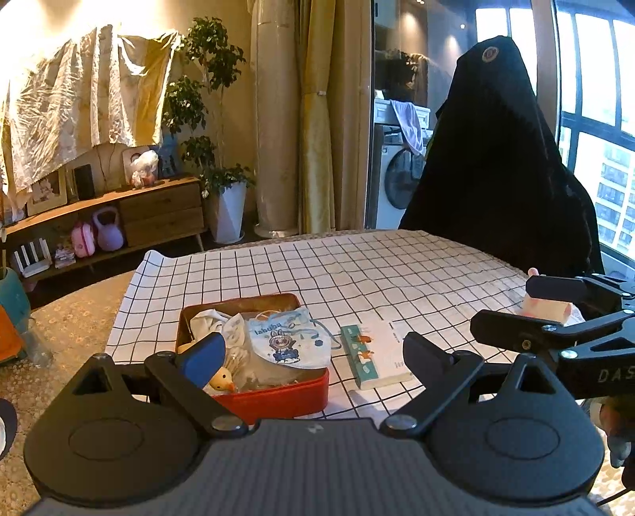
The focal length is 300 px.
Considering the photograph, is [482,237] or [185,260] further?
[482,237]

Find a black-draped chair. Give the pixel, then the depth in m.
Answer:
[500,159], 0.752 m

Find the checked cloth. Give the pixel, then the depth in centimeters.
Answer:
[357,270], 65.9 centimeters

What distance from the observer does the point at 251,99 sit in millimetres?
1725

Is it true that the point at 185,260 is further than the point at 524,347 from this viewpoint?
Yes

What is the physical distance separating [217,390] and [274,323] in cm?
12.2

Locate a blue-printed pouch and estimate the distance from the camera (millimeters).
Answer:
(288,343), 357 millimeters

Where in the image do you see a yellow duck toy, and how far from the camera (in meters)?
[222, 383], 0.300 meters

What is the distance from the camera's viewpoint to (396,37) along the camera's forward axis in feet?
6.518

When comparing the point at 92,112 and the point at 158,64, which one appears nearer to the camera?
the point at 92,112

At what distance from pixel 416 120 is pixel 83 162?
234.0cm

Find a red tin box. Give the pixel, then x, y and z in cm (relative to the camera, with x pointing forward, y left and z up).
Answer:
(278, 397), at (30.2, 4.0, -14.5)

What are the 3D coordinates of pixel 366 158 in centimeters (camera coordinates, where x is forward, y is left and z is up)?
(174.7, -31.9, 65.9)

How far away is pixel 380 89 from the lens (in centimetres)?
174.2

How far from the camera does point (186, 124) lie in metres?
1.629

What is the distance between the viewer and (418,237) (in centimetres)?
83.8

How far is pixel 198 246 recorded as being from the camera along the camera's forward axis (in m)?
1.850

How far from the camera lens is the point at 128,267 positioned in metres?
1.594

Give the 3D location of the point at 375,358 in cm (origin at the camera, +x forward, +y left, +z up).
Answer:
(39.0, -8.3, -12.9)

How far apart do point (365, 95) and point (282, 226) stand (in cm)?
102.6

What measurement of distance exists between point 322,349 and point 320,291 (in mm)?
242

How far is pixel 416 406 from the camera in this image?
0.208 feet
